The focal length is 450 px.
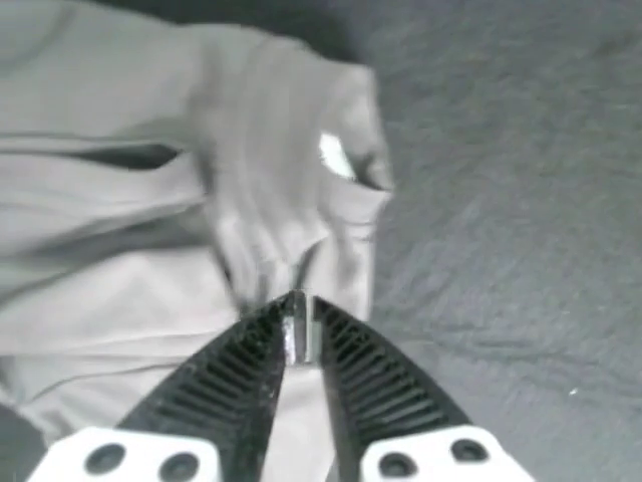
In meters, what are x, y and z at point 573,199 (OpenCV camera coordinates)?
(0.093, -0.013, 0.165)

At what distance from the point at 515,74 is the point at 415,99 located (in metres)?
0.03

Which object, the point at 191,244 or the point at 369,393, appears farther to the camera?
the point at 191,244

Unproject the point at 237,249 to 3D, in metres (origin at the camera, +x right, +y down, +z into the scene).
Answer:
(-0.028, 0.005, 0.160)

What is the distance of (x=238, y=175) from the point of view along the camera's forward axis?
0.15m

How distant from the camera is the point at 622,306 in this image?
18.0 centimetres

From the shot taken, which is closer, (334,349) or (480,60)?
(334,349)

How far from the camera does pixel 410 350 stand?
7.40 inches

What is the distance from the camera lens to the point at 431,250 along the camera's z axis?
0.566 ft

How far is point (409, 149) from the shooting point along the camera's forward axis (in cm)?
15.9

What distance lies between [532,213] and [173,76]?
133mm

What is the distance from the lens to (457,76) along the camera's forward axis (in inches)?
5.94

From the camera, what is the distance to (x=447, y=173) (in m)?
0.16

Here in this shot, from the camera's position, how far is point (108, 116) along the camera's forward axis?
0.491 ft

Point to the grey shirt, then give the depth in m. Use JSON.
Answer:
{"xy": [151, 222], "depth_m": 0.159}

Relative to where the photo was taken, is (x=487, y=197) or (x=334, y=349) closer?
(x=334, y=349)

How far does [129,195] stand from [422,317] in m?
0.12

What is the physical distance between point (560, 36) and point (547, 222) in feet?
0.21
